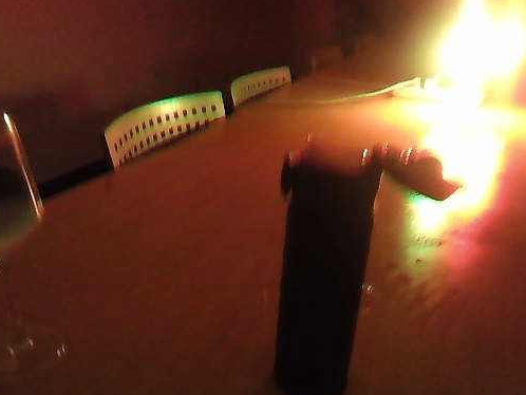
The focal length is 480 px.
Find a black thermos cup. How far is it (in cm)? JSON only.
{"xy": [330, 215], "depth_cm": 33.3}
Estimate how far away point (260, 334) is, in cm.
49.4
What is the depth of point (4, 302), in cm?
53.4
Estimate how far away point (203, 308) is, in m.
0.530
